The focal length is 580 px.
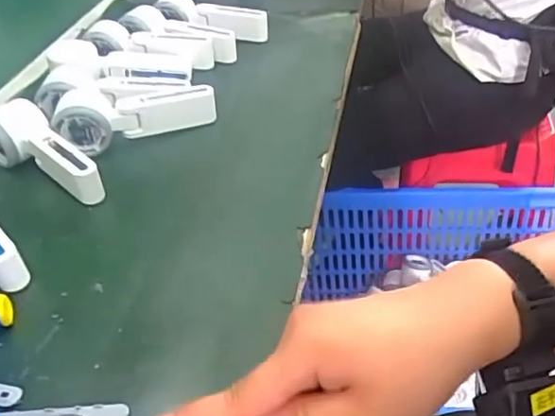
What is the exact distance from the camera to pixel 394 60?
1294 mm

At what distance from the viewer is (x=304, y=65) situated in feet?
2.70

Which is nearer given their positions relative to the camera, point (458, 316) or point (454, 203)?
point (458, 316)

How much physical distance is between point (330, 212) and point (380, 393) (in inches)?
32.80

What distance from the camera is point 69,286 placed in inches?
19.80

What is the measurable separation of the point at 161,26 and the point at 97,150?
0.24 metres

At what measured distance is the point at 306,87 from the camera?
801 millimetres

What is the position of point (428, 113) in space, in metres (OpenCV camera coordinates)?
(0.270, -0.167, 1.006)

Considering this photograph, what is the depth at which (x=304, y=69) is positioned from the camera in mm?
819

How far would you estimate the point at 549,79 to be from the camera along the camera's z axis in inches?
38.51

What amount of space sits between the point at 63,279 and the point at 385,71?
38.21 inches

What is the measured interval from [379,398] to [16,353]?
0.949 feet

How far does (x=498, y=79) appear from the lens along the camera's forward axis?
0.97 meters

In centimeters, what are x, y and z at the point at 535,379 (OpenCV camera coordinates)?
(14.7, 9.7, 31.6)

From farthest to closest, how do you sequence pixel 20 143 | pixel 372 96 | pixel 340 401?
1. pixel 372 96
2. pixel 20 143
3. pixel 340 401

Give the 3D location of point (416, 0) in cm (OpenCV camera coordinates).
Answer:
(38.6, -57.1, 156.7)

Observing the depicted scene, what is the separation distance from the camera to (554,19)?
3.042ft

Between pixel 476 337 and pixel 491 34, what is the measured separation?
804mm

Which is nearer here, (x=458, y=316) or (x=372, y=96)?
(x=458, y=316)

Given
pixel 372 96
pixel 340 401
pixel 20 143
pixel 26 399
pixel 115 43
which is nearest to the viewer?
pixel 340 401

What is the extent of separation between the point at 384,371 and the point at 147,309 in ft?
0.80

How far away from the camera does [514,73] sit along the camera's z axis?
3.155 ft

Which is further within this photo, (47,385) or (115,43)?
(115,43)
